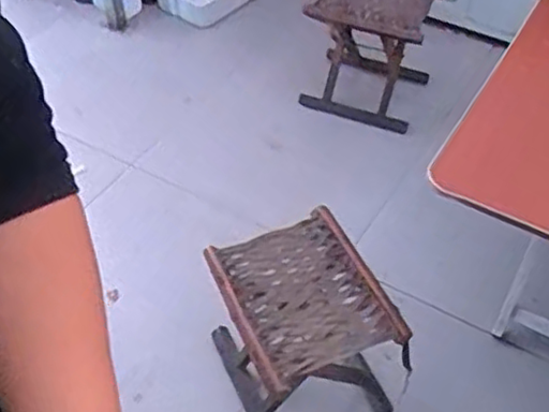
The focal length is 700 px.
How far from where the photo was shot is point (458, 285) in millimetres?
1678

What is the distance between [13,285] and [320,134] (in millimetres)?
1615

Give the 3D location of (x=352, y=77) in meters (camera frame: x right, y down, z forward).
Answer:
(0.217, -0.355, 1.938)

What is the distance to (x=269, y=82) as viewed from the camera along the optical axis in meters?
2.050

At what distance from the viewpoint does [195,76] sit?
2.107m

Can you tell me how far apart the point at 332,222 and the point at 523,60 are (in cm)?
59.0

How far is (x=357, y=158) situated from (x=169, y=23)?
0.740 metres

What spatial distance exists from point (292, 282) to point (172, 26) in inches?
48.12

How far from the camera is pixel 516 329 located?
4.600 feet

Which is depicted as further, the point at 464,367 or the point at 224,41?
the point at 224,41

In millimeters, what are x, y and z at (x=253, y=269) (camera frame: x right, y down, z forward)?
(-35, 109, 1196)

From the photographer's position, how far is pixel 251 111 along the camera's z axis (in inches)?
79.71

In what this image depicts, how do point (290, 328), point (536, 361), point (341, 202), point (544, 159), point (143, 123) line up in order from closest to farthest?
point (290, 328) < point (536, 361) < point (544, 159) < point (341, 202) < point (143, 123)

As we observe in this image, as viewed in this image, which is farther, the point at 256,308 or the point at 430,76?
the point at 430,76

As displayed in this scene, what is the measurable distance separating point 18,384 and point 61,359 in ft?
0.072

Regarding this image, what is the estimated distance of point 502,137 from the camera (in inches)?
65.01

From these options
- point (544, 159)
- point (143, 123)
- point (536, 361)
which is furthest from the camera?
point (143, 123)

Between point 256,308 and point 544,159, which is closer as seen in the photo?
point 256,308

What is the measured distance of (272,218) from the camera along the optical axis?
1866 mm

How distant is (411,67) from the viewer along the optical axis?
1.963m

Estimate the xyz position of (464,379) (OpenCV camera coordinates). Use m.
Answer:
(0.399, 0.362, 1.435)

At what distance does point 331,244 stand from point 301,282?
0.089 meters

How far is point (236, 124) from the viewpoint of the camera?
2.027 meters
